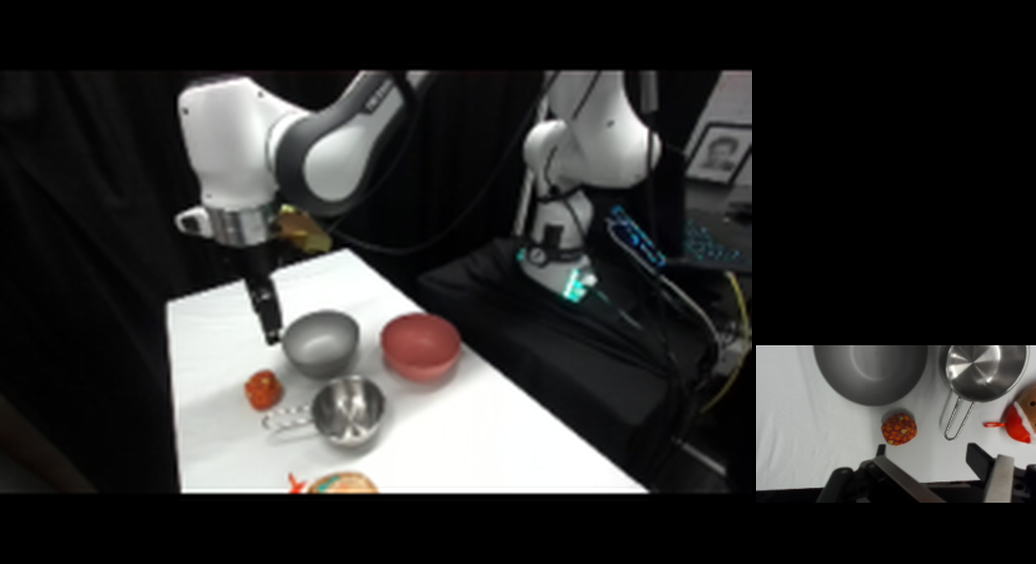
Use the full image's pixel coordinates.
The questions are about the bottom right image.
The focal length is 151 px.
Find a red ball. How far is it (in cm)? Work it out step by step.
Location: (899, 428)
Edge pixels: (882, 434), (914, 423)
Size in the image = √((914 - 882)² + (434 - 423)²) = 34 px
Physical size ≈ 6.7 cm
Depth = focal length · physical size / size in the image = 151 · 6.7 / 34 = 29.8 cm
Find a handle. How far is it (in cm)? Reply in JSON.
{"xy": [957, 417], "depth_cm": 33.3}
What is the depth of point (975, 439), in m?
0.350
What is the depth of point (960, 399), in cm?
30.9
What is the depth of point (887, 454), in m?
0.364
